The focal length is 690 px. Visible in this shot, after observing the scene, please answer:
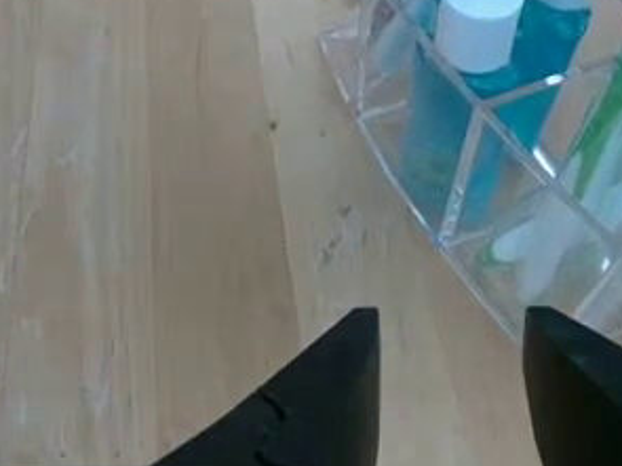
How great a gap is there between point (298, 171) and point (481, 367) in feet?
0.336

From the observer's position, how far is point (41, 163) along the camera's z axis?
0.272 metres

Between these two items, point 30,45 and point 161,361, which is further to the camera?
point 30,45

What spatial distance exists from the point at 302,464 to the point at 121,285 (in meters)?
0.194

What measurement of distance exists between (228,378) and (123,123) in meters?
0.118

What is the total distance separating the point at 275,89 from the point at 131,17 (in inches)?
3.09

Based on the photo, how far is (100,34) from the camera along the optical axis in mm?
308

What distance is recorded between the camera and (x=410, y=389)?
22.1 centimetres

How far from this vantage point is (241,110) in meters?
0.284

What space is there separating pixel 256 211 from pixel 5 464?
113 millimetres

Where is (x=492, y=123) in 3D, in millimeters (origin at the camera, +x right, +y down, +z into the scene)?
(52, -31, 190)

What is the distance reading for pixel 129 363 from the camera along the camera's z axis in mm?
229

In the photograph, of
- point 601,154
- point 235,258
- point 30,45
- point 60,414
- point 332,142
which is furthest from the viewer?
point 30,45

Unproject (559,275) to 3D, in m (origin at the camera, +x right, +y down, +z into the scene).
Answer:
(0.089, 0.015, 0.236)

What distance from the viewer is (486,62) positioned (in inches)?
7.39

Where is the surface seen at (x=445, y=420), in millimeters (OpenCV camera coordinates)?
(43, 60, 215)

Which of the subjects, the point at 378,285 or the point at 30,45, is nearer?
the point at 378,285

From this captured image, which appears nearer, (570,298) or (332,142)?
(570,298)

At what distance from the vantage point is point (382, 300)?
0.780 feet

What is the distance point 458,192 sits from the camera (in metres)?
0.236

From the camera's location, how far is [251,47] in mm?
304

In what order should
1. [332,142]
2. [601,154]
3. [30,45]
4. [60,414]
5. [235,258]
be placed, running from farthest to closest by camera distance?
1. [30,45]
2. [332,142]
3. [235,258]
4. [60,414]
5. [601,154]

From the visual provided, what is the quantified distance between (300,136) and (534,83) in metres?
0.103
